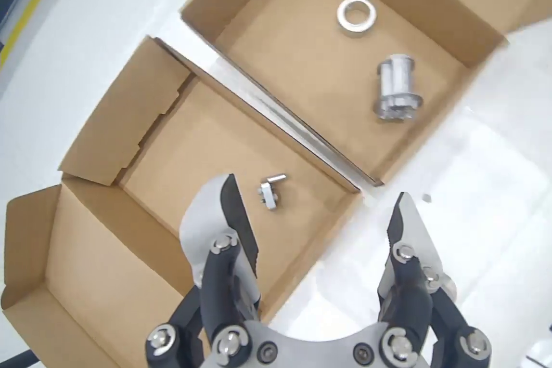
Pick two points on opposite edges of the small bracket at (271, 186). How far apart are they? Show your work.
True size ≈ 4.2 cm
Endpoints: (265, 205), (275, 175)
Apparent size = √((275 - 265)² + (205 - 175)²) = 32 px
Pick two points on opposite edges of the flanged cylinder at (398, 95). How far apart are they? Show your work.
True size ≈ 7.4 cm
Endpoints: (398, 121), (400, 54)
Apparent size = √((400 - 398)² + (121 - 54)²) = 67 px
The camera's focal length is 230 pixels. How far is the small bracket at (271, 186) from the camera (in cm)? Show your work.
Distance from the camera = focal length × true size / apparent size = 230 × 4.2 / 32 = 30.2 cm
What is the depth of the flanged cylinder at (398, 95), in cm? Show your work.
Distance from the camera = focal length × true size / apparent size = 230 × 7.4 / 67 = 25.4 cm
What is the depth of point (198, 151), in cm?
32.3
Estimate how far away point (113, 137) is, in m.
0.293
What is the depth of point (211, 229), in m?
0.099
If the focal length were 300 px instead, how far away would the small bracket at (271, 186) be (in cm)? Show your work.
Distance from the camera = focal length × true size / apparent size = 300 × 4.2 / 32 = 39.4 cm
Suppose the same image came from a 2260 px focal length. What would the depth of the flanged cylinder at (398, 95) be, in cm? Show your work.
Distance from the camera = focal length × true size / apparent size = 2260 × 7.4 / 67 = 249.6 cm
